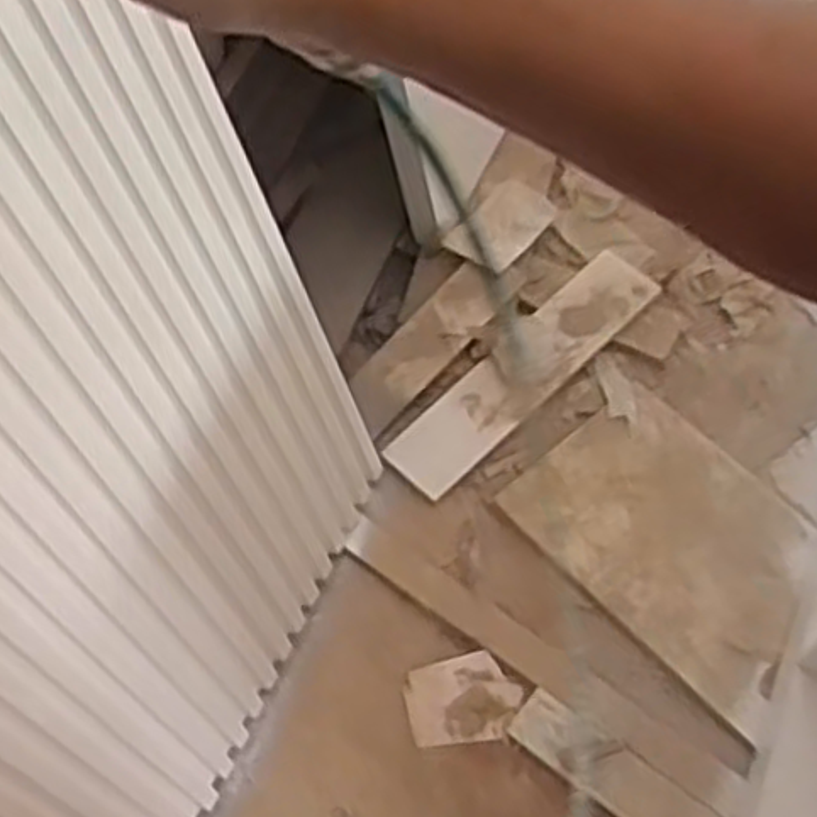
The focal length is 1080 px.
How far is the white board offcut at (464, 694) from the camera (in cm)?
148.6
